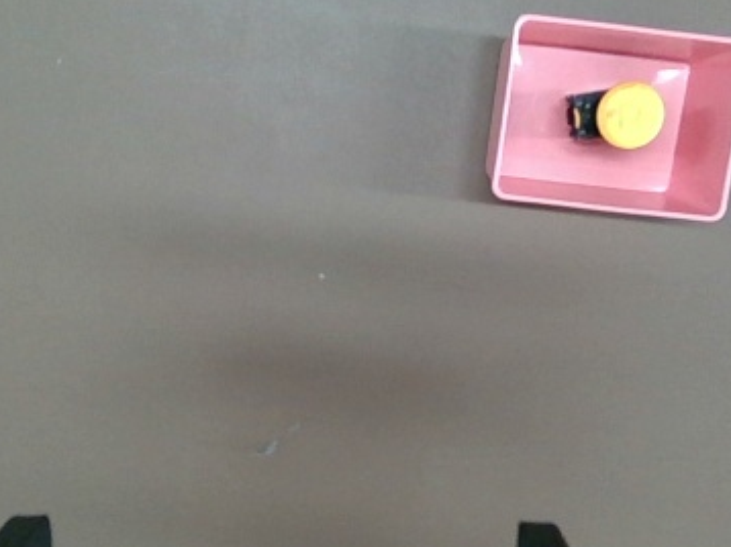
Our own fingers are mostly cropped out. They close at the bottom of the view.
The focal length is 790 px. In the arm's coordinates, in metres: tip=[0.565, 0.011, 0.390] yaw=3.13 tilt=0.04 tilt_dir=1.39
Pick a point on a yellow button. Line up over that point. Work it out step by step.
Yellow button: pixel (631, 109)
Where the gripper would land: (326, 254)
Gap right in the picture ≈ 0.180 m
Gap up in the picture ≈ 0.095 m
Picture right, in the arm's axes = (cos(yaw), sin(yaw)) = (cos(3.13), sin(3.13)) = (-1.000, 0.012)
Picture up, in the arm's axes = (-sin(yaw), cos(yaw)) = (-0.012, -1.000)
Move = gap right × picture right + gap up × picture up = 0.180 × (-1.000, 0.012) + 0.095 × (-0.012, -1.000) = (-0.181, -0.093) m
Target = tip + move = (0.565, 0.011) + (-0.181, -0.093) = (0.384, -0.082) m
Length of the move = √((-0.181)² + (-0.093)²) = 0.203 m
Lined up before the move (within 0.02 m)? 0.203 ≥ 0.02, so no
